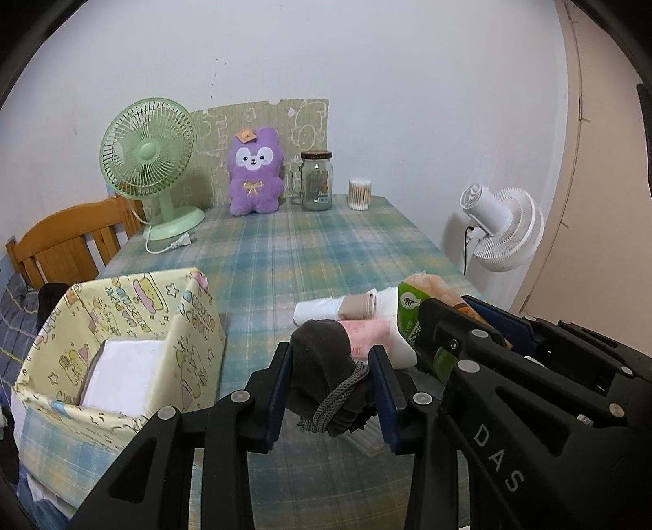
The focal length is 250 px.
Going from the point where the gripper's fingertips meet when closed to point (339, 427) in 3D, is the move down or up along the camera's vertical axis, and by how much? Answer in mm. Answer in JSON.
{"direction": "down", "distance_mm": 32}

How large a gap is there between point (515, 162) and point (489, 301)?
0.72 metres

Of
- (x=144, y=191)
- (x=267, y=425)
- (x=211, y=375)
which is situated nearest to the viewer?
(x=267, y=425)

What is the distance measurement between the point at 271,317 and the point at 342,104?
575 millimetres

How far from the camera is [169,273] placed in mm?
203

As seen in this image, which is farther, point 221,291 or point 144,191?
point 144,191

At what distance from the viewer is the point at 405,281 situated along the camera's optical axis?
137 millimetres

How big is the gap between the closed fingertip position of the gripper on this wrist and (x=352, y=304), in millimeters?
121

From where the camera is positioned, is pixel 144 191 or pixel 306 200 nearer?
pixel 144 191

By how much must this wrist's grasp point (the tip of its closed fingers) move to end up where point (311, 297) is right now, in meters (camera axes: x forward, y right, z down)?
(0.201, -0.022, -0.018)

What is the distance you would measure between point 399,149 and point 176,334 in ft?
2.36

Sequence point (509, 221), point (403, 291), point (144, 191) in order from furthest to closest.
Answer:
point (509, 221) → point (144, 191) → point (403, 291)

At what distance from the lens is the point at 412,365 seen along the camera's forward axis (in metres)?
0.22

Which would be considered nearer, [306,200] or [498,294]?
[306,200]

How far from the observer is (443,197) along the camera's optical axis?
74.7cm

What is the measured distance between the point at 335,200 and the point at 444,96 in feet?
1.60

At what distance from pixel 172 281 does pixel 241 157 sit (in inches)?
17.06

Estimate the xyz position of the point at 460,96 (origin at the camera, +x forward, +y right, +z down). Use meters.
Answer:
(0.534, 0.412, -0.591)

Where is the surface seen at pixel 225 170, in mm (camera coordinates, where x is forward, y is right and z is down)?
(586, -279, -310)

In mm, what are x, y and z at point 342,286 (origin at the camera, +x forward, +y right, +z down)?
(351, 20, 2)

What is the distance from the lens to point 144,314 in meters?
0.22

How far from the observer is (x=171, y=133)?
0.35 meters

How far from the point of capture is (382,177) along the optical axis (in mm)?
679

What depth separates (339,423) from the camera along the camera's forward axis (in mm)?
103

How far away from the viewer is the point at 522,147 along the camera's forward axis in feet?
2.13

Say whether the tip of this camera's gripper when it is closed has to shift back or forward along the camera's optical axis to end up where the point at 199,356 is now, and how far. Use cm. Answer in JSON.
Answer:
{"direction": "forward", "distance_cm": 4.8}

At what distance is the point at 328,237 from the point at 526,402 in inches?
17.50
